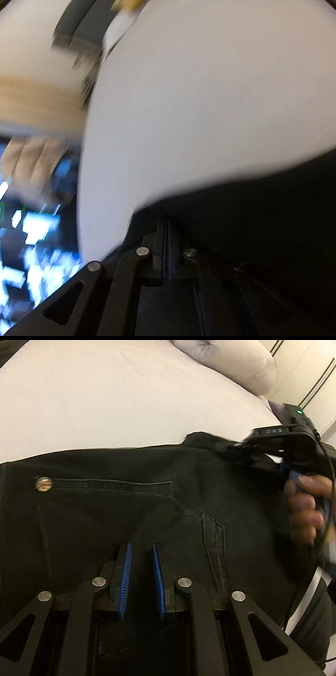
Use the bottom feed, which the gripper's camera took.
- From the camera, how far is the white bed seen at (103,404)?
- 22.6 cm
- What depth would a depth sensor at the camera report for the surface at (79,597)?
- 6.1 cm
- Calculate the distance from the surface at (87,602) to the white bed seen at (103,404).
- 27.0 cm
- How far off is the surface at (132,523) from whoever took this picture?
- 13.9 cm
